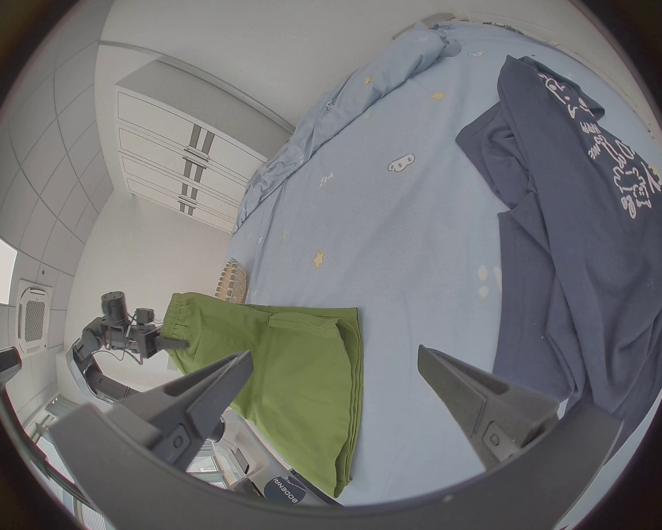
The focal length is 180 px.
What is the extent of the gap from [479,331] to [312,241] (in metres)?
0.35

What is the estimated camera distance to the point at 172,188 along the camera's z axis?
1.51 m

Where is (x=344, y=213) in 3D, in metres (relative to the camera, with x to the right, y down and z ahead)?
(0.029, -0.105, 0.352)

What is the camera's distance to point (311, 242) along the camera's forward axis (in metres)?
0.41

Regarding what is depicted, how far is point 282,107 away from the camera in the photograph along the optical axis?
1.24 meters

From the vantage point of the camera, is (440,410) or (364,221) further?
(364,221)

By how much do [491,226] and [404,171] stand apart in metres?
0.17

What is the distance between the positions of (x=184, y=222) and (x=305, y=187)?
251.4 cm

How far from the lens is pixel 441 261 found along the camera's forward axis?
0.19 meters

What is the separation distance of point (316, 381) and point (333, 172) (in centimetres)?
47.5

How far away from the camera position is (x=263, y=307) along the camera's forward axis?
430 mm

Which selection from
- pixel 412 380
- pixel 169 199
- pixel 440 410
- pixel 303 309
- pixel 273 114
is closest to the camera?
pixel 440 410

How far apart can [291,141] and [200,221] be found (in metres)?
2.21

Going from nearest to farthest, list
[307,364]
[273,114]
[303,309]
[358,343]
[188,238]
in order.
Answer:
[358,343] → [307,364] → [303,309] → [273,114] → [188,238]

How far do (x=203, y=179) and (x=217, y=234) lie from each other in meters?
1.10

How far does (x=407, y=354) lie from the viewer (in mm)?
182

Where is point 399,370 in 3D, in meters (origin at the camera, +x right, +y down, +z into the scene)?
(0.080, 0.121, 0.182)

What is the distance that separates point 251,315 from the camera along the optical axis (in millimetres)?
370

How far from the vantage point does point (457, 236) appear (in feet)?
0.59

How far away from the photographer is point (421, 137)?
0.849 ft

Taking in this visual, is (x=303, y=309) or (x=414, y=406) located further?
(x=303, y=309)

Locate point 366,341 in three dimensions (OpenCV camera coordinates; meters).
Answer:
(0.049, 0.101, 0.227)

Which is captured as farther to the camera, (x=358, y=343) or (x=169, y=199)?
(x=169, y=199)
